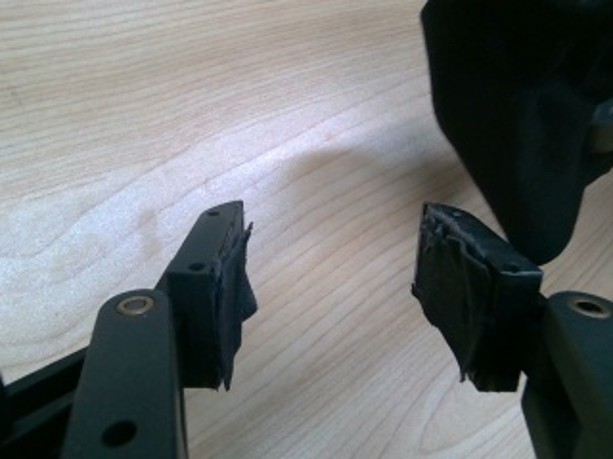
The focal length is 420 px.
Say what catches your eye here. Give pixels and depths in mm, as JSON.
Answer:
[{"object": "sock", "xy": [520, 115], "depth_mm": 116}]

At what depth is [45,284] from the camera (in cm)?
11.7

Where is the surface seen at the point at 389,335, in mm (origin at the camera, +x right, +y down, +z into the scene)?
(30, 39, 154)

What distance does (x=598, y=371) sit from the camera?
5.5 cm

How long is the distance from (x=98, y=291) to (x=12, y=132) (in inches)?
2.22

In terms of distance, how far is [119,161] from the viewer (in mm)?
134

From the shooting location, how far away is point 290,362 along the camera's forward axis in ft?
0.451

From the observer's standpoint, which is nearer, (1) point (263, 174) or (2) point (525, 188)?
(2) point (525, 188)

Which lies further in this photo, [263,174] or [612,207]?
[612,207]

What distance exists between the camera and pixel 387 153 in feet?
0.575

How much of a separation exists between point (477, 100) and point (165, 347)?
4.06 inches

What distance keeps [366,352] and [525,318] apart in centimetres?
8.2

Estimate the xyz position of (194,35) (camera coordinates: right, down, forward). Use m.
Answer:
(-0.043, -0.074, 0.156)

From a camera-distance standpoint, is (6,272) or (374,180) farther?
(374,180)

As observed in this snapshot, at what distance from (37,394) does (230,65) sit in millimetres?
131

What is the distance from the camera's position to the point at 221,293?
0.254 ft

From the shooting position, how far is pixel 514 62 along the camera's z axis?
4.36 inches

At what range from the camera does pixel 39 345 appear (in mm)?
113
